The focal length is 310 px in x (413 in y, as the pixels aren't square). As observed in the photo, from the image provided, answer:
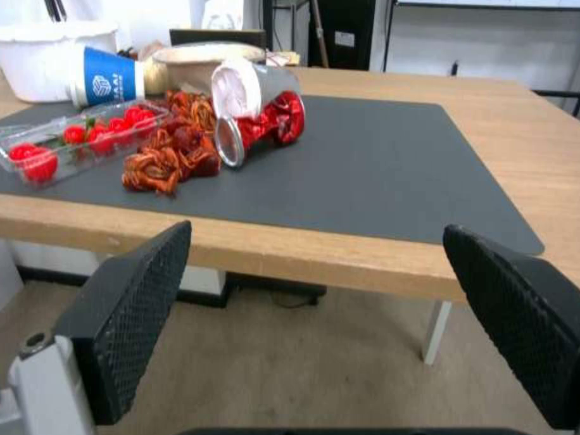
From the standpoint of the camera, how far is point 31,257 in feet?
4.161

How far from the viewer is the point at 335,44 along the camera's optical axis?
260.4 cm

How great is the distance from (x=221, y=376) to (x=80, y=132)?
30.77 inches

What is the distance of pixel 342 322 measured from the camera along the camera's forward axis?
1189mm

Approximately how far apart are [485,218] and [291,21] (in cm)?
182.3

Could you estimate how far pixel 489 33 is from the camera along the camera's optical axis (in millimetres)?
2517

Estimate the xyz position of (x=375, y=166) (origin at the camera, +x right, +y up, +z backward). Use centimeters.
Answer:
(10.5, 4.7, -37.7)

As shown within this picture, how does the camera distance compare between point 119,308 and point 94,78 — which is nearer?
point 119,308

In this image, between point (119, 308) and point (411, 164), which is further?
point (411, 164)

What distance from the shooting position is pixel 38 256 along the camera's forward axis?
4.151ft

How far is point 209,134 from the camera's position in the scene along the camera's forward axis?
1.379 ft

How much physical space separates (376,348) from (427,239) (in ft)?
3.033

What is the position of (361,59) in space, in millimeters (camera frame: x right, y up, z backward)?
(607, 1006, -2608)

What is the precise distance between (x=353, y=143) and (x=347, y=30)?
2.398m

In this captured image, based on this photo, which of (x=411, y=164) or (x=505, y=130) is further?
(x=505, y=130)

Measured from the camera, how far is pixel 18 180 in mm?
361

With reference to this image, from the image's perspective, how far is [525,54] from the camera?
2.544 meters

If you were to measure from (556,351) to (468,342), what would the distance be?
125.0cm

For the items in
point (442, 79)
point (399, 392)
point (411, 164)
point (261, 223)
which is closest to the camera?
point (261, 223)

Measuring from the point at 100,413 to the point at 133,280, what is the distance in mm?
23

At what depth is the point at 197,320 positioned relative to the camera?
1178 millimetres

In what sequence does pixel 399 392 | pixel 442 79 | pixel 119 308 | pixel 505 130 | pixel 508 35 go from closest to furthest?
pixel 119 308, pixel 505 130, pixel 442 79, pixel 399 392, pixel 508 35

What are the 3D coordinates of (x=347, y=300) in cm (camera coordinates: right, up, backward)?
(24.0, -25.8, -127.1)
